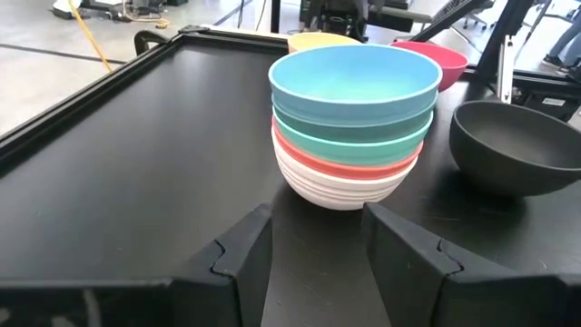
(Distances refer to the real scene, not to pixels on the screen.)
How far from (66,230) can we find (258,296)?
10.98 inches

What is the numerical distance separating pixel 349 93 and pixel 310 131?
4.39 inches

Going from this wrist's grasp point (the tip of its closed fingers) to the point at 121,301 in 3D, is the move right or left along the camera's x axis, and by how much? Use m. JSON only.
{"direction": "left", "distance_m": 0.031}

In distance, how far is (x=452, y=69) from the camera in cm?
48.9

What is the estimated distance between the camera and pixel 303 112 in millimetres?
222

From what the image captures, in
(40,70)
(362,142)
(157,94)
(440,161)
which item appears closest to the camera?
(362,142)

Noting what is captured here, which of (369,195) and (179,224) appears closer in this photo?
(369,195)

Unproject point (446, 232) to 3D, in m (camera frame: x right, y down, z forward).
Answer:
(0.161, 0.070, 0.307)

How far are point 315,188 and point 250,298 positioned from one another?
0.633 feet

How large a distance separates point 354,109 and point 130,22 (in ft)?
14.31

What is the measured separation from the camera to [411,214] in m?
0.32

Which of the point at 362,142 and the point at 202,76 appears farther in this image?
the point at 202,76

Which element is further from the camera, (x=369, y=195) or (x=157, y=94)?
(x=157, y=94)

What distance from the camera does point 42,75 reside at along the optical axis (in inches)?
91.74

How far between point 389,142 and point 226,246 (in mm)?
182

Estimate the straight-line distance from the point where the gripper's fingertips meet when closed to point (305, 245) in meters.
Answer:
0.18

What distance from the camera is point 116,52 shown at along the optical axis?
2.85 m

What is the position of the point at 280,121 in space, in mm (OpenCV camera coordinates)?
(-10, -38, 252)

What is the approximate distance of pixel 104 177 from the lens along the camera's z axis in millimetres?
330

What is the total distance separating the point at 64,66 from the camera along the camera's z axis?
8.211 feet

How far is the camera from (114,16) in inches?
142.11

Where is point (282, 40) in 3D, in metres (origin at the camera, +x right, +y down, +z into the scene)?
(-0.025, -0.316, 0.737)

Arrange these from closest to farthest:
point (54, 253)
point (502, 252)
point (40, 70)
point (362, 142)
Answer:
point (362, 142), point (54, 253), point (502, 252), point (40, 70)

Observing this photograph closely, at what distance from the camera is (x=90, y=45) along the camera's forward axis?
2.92 m

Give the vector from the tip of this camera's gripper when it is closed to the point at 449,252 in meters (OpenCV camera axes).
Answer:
(0.026, 0.001, -0.042)

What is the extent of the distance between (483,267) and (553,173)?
30.7cm

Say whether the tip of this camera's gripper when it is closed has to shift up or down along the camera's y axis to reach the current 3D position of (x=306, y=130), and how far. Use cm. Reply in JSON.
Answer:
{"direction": "up", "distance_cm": 4.8}
